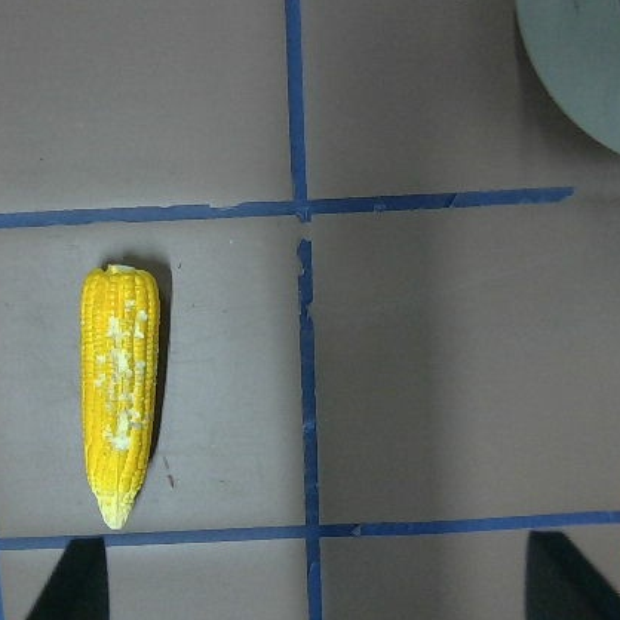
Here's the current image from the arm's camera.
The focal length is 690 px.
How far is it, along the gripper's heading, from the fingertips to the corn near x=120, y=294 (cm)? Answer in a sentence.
To be level with the corn, the gripper must still advance 28.1 centimetres.
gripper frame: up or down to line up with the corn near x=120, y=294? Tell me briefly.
It's up in the gripper's frame.
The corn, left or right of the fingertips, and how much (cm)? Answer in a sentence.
The left/right gap between the gripper fingers and the corn measures 10.1 centimetres to the left.
